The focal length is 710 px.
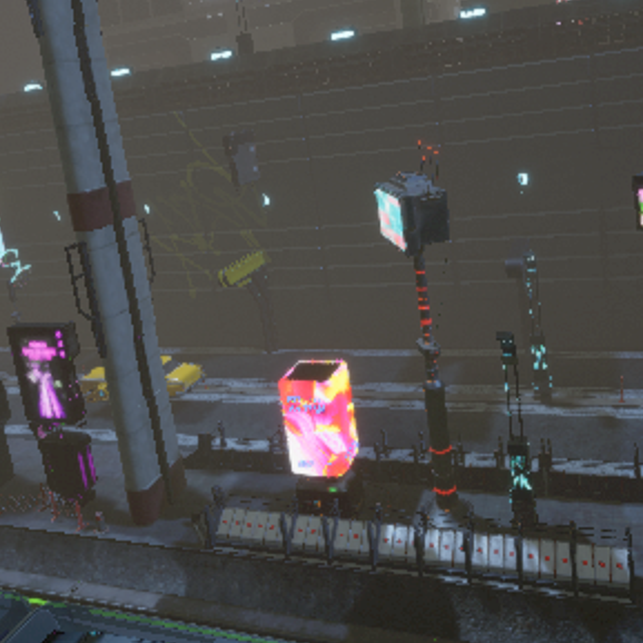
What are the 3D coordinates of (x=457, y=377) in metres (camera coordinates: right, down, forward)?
(5.44, 2.01, 29.38)

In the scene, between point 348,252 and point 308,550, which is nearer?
point 308,550

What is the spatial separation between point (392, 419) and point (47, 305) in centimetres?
2224

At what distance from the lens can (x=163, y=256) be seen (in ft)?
117

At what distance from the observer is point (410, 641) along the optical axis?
17.4 m

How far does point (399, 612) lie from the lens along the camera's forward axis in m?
18.7

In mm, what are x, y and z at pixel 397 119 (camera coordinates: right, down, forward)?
(3189, -8673, 29182)

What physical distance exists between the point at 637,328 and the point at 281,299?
1552 cm

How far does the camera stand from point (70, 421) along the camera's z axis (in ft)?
75.6

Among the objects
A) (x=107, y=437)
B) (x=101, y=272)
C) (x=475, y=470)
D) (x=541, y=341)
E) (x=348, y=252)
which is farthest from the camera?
(x=348, y=252)

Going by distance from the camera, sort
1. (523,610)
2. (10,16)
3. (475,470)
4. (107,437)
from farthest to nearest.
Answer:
(10,16) → (107,437) → (475,470) → (523,610)

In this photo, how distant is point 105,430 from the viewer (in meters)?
29.2

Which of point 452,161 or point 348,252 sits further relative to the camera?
point 348,252

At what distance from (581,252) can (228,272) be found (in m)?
14.6

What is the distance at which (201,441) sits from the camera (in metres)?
24.8

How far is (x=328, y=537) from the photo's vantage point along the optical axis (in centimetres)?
1944

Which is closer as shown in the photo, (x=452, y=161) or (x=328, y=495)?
(x=328, y=495)

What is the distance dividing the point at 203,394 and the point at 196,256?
7414mm

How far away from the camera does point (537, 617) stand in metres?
17.7

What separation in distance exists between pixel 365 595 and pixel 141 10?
4291 cm

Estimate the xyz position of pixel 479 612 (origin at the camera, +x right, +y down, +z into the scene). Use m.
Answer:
(3.71, 6.67, 18.11)

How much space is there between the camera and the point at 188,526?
22.2m

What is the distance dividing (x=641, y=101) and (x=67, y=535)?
24719 millimetres
